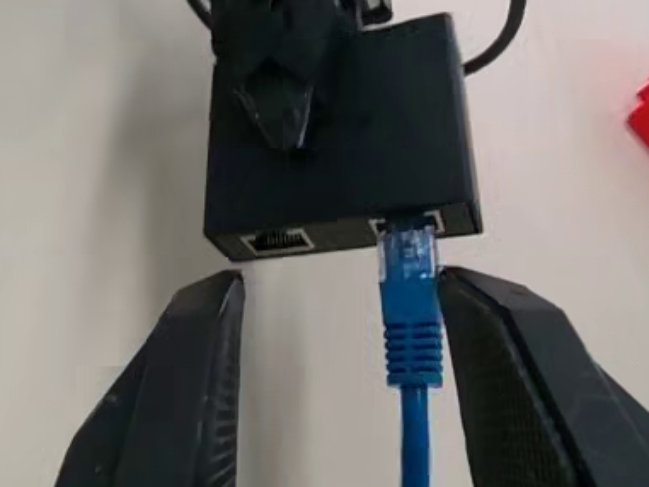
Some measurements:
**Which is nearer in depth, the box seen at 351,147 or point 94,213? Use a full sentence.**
Comparing the box seen at 351,147 with point 94,213, the nearer to the camera is the box seen at 351,147.

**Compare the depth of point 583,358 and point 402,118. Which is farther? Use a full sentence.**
Depth comparison of point 583,358 and point 402,118: the farther is point 402,118.

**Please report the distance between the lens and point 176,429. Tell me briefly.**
The distance from the camera to point 176,429 is 65 millimetres.

